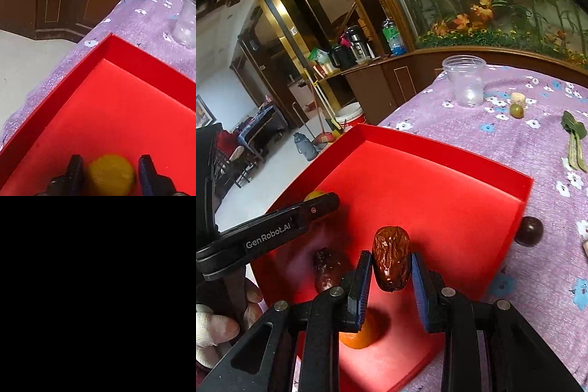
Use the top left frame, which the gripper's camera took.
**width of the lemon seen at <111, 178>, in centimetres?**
2.9

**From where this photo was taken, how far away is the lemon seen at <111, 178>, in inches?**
4.1

